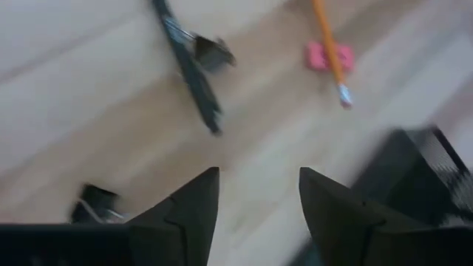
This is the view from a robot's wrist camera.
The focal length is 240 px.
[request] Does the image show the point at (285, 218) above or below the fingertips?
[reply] Below.
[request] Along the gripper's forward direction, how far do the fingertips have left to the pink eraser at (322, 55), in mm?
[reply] 117
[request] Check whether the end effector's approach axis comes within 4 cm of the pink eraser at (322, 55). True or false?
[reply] False.
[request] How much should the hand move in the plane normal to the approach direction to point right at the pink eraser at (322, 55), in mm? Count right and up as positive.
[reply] 62, 47
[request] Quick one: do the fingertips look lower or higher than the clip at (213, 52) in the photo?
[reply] Lower.
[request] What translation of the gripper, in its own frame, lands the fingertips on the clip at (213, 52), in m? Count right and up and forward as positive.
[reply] -0.026, 0.051, 0.061
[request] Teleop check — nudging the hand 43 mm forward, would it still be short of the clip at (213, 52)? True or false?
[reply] True.
